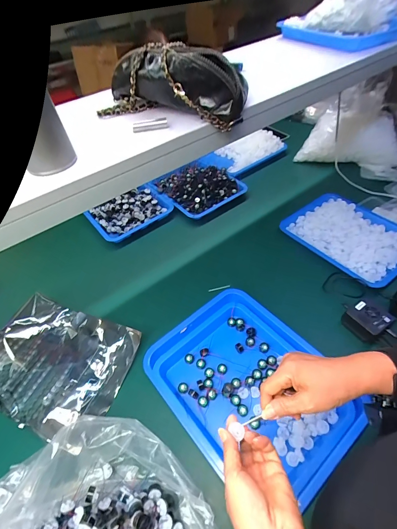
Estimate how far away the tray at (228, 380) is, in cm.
55.2
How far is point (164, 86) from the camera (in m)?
0.394
